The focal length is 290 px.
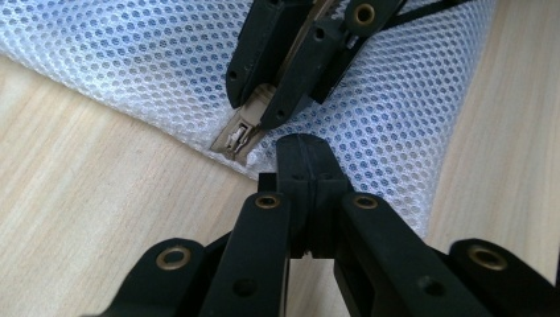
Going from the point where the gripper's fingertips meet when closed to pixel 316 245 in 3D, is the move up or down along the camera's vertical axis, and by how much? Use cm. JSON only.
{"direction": "down", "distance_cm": 1.9}

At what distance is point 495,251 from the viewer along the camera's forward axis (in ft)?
0.163

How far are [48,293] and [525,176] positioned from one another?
7.69 inches

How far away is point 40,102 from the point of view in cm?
11.8

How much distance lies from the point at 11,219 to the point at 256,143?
0.094 metres

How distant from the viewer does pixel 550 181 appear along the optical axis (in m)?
0.127

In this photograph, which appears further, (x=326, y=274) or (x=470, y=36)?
(x=470, y=36)

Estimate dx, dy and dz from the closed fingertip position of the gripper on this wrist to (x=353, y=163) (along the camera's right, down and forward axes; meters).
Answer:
(0.019, 0.000, 0.001)

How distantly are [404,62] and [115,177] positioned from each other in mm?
130

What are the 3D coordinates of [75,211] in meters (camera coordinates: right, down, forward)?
(-0.077, 0.020, 0.107)

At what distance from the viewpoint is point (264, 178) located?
80 millimetres

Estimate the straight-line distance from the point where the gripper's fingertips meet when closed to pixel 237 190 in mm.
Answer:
29

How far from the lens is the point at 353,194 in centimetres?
6.1

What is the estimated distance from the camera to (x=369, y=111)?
118mm

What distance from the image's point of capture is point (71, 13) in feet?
0.391

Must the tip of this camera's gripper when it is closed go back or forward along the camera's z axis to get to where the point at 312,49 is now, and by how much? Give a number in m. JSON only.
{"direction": "back", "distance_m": 0.032}

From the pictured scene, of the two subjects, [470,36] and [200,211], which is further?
[470,36]

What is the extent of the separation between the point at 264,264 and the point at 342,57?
66 mm

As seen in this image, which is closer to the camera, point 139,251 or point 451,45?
point 139,251

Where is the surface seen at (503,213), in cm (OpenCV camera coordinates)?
(9.5, 2.3, 12.0)

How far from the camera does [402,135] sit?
0.117 meters

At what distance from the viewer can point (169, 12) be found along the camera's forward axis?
0.123 meters

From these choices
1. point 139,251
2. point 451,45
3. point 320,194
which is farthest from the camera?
point 451,45

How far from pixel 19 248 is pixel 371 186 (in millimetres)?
131

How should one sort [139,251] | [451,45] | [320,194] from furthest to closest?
[451,45], [139,251], [320,194]

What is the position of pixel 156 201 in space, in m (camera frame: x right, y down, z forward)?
(-0.048, 0.016, 0.110)
